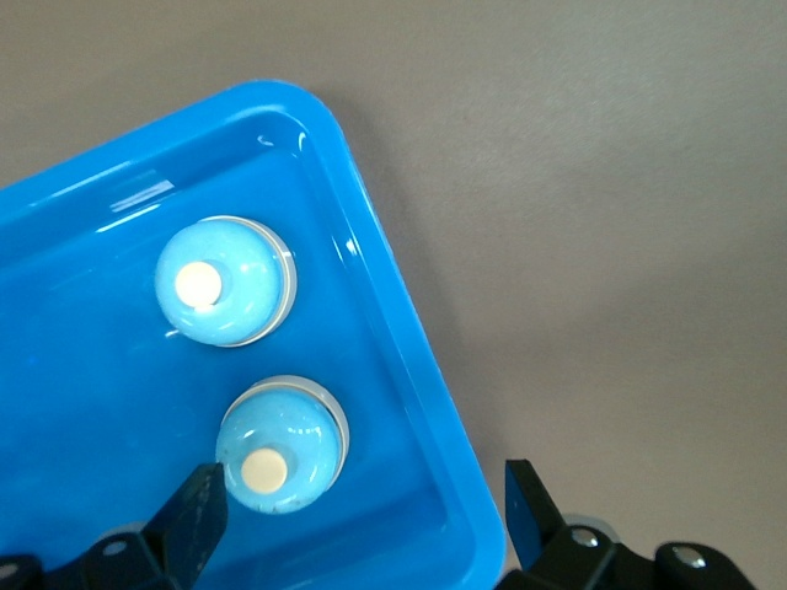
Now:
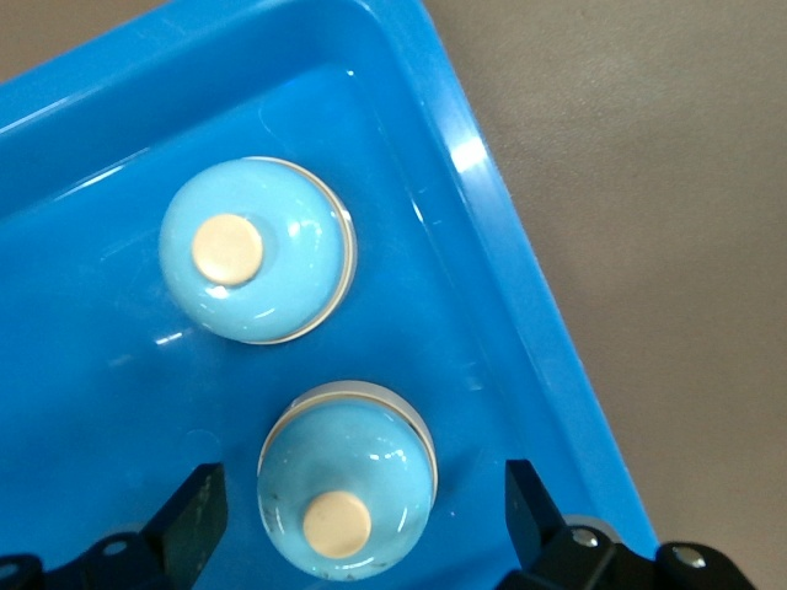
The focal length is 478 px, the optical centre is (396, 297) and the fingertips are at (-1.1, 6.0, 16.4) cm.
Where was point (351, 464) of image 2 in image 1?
[279, 432]
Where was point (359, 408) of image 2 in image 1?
[289, 395]
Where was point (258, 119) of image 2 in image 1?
[228, 187]
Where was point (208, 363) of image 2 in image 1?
[191, 357]
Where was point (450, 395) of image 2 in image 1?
[361, 388]
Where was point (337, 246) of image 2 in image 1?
[277, 279]
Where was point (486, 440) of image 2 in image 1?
[385, 422]
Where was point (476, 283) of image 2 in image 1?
[375, 309]
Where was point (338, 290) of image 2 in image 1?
[280, 309]
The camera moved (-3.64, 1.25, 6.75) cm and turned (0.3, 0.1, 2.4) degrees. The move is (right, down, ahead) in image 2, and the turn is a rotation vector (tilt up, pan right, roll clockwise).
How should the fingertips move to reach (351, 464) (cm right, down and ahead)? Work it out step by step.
In image 1: (279, 432)
Lens distortion: small
Corrected for the turn = (279, 432) rotated by (-0.3, -0.1, -2.4) degrees = (284, 440)
Shift in x = 284 − 351 = -67 px
Pixels from centre = 284 − 396 = -112 px
Depth = (focal length × move right − pixels from centre × move ahead) / shift = (478 × (-3.64) − (-112) × 6.75) / (-67) = (-1739.92 − (-756)) / (-67) = -983.92 / (-67) = 14.7 cm
Right of the camera = (x − centre x) × depth / focal length = (351 − 396) × 14.7 / 478 = -1.4 cm
Down from the camera = (y − centre y) × depth / focal length = (464 − 297) × 14.7 / 478 = 5.1 cm
From the fingertips = (right, down, depth) − fingertips = (-1.4, 5.1, 14.7) − (-1.1, 6.0, 16.4) = (-0.3, -0.9, -1.7) cm
Would the fingertips close on that exact spot? yes
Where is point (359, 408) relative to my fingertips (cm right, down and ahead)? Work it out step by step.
In image 1: (289, 395)
Lens distortion: small
Corrected for the turn = (289, 395) rotated by (-0.3, -0.1, -2.4) degrees = (292, 402)
Shift in x = 292 − 359 = -67 px
Pixels from centre = 292 − 396 = -104 px
Depth = (focal length × move right − pixels from centre × move ahead) / shift = (478 × (-3.64) − (-104) × 6.75) / (-67) = (-1739.92 − (-702)) / (-67) = -1037.92 / (-67) = 15.5 cm
Right of the camera = (x − centre x) × depth / focal length = (359 − 396) × 15.5 / 478 = -1.2 cm
Down from the camera = (y − centre y) × depth / focal length = (408 − 297) × 15.5 / 478 = 3.6 cm
From the fingertips = (right, down, depth) − fingertips = (-1.2, 3.6, 15.5) − (-1.1, 6.0, 16.4) = (-0.1, -2.4, -0.9) cm
Would the fingertips close on that exact spot? no
